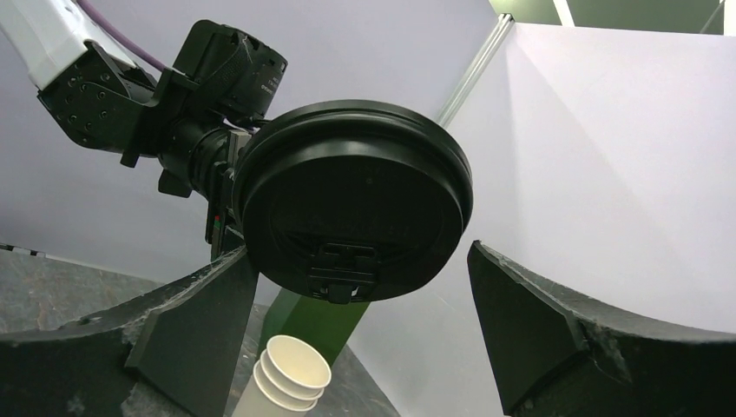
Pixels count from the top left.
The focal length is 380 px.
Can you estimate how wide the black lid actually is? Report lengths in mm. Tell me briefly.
82mm, roughly.
